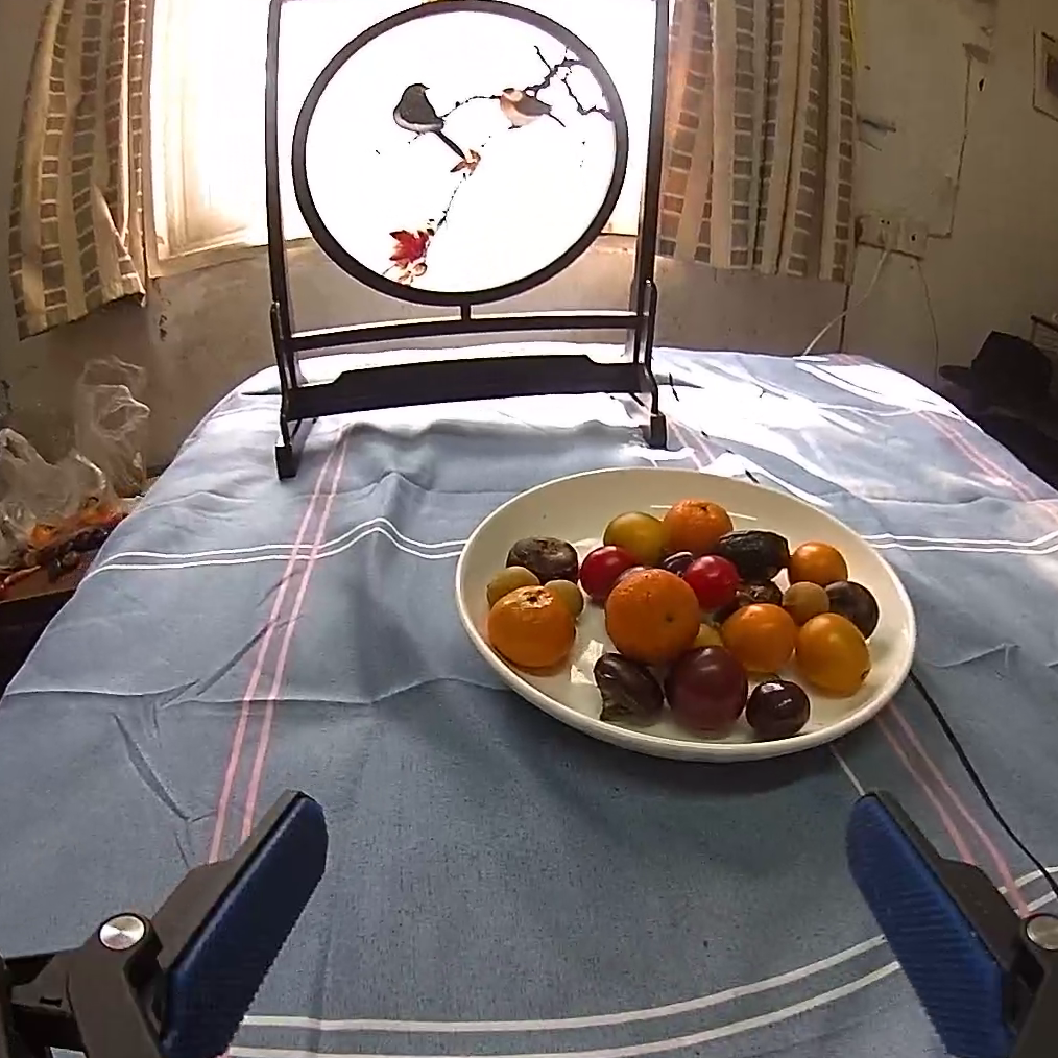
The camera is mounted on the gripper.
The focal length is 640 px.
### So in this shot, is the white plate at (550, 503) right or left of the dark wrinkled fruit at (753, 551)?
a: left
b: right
a

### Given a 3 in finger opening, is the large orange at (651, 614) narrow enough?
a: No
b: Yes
b

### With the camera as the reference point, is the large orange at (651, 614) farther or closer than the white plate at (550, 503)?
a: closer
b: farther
a

